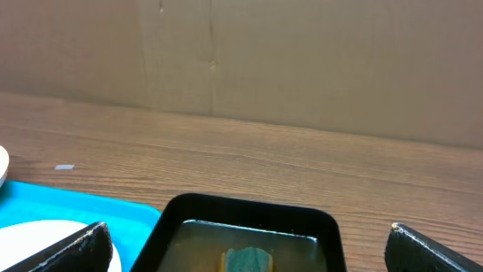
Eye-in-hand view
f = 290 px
How much do the fingers need to go left or right to get in line with the white plate at (3, 247)? Answer in centimeters.

24.5 cm to the left

What is the projected distance from the fingertips to the tray at (24, 203) along the approach direction? Answer in centimeters.

approx. 21.7 cm

I'm aiming for the tray at (24, 203): left or right from here?

left

Along the approach axis only, how far from the fingertips to the white plate at (3, 247)? Answer in centimeters.

approx. 13.8 cm

For the gripper to line up with the white plate at (3, 247), what vertical move in the gripper frame is needed? Answer in centimeters.

15.1 cm down

